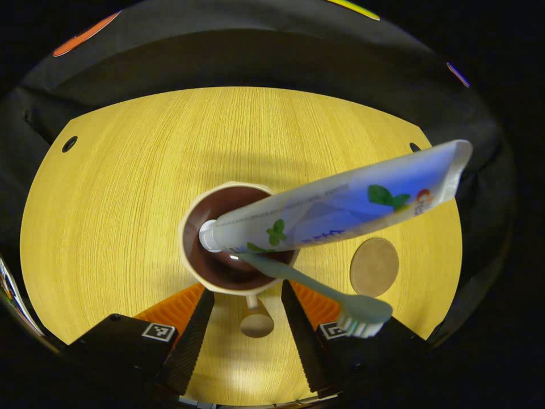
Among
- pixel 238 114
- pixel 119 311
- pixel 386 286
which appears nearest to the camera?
pixel 119 311

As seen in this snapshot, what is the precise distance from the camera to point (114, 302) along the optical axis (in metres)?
0.144

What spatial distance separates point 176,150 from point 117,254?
20.5cm

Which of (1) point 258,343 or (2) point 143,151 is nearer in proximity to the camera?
(1) point 258,343

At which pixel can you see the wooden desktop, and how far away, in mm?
[115, 193], 206 mm

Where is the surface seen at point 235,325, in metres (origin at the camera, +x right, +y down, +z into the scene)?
(-0.039, 0.168, 0.172)

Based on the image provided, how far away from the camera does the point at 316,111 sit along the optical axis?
1.122ft

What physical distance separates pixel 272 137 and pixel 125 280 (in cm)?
33.9

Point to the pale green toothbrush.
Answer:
[319,290]

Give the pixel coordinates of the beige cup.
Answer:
(221, 271)

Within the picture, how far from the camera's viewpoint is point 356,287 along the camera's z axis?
0.212 m

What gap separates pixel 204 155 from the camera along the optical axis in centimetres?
25.6

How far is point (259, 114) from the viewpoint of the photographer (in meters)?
0.311

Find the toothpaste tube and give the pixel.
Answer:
(336, 204)

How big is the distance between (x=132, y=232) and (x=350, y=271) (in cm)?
30.6

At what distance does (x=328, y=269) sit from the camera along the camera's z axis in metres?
0.215

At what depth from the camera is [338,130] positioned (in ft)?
1.072

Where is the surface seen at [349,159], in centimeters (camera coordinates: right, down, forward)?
(14.1, -9.0, 29.7)

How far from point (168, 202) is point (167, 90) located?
325mm

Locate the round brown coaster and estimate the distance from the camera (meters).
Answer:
(374, 267), 0.226 meters

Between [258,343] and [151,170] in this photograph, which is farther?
[151,170]

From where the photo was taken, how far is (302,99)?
0.353 meters
